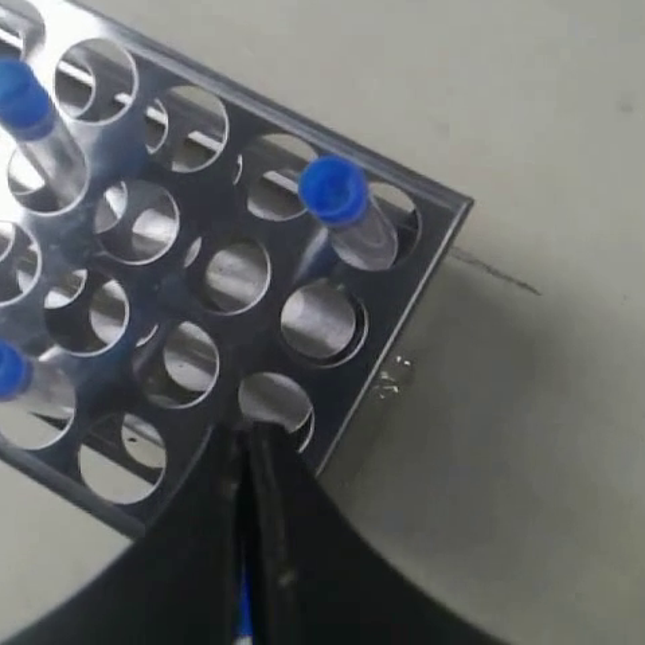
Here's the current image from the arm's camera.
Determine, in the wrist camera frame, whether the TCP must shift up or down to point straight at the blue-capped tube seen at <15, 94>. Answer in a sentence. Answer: Head up to aim at the blue-capped tube seen at <15, 94>.
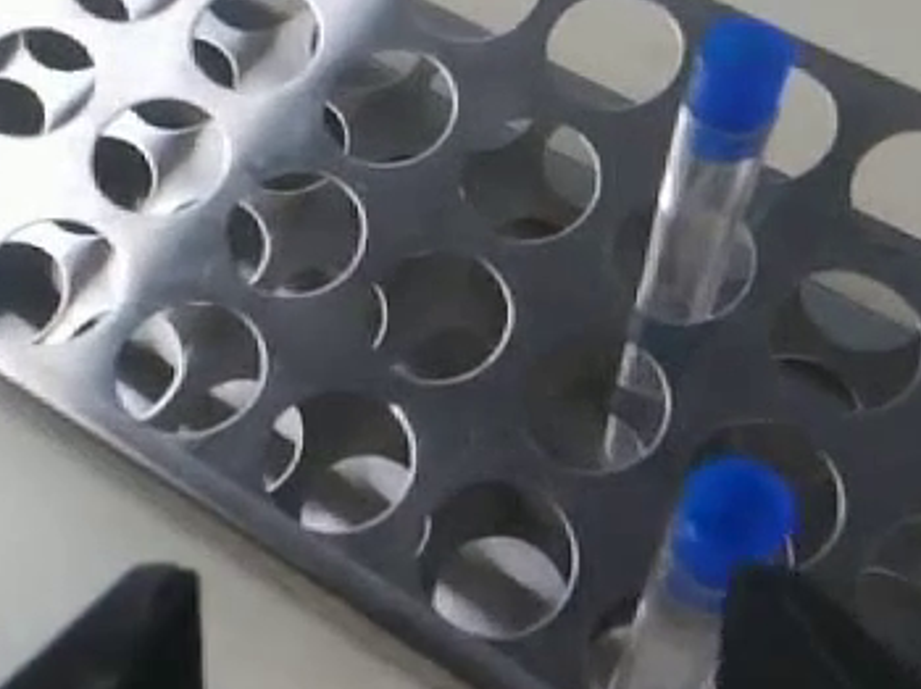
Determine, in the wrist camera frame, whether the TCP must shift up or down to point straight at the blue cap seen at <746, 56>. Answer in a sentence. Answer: Head up to aim at the blue cap seen at <746, 56>.
